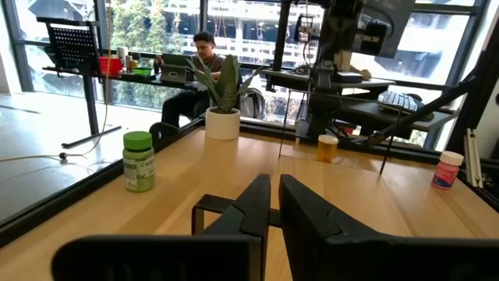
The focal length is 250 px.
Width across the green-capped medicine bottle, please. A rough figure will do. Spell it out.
Forty-seven millimetres.
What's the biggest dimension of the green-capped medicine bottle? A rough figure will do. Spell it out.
One hundred two millimetres.
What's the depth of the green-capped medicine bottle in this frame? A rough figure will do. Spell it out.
Four hundred six millimetres.
